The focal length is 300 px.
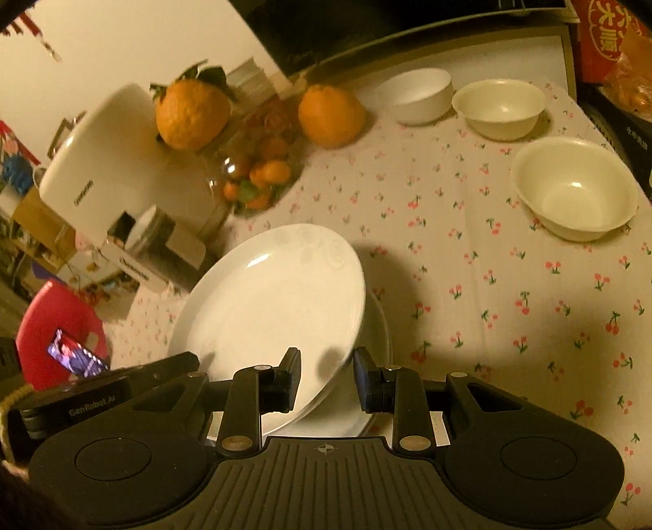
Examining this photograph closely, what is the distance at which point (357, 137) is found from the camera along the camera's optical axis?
1.356 ft

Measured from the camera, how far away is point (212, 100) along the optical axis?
300 millimetres

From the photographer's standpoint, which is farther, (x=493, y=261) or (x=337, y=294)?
(x=493, y=261)

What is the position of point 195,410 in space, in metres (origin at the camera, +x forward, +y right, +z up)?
(0.070, -0.035, -0.034)

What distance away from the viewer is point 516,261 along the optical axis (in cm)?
20.8

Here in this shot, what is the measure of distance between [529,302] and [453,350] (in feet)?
0.225

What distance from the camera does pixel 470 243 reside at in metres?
0.237

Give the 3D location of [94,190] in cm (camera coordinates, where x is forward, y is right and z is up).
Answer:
(31.8, -32.3, 12.6)

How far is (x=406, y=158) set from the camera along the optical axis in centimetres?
33.6

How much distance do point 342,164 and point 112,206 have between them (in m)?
0.333

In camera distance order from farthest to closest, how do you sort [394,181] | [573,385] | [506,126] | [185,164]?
1. [185,164]
2. [394,181]
3. [506,126]
4. [573,385]

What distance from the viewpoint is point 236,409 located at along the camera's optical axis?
7.0cm

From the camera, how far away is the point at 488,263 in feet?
0.722

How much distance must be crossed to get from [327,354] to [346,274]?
47 mm

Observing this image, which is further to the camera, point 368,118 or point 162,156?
point 368,118

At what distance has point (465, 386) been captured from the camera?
0.079 metres

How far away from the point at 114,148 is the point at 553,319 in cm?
51.2

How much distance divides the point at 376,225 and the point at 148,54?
59.7 cm

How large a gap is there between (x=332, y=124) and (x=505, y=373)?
361 mm

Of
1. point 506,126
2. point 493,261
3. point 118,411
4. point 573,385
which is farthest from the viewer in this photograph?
point 506,126

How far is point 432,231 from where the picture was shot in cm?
26.4

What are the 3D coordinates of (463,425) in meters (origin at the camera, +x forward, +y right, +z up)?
(0.065, 0.034, -0.036)

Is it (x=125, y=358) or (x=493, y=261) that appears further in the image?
(x=125, y=358)
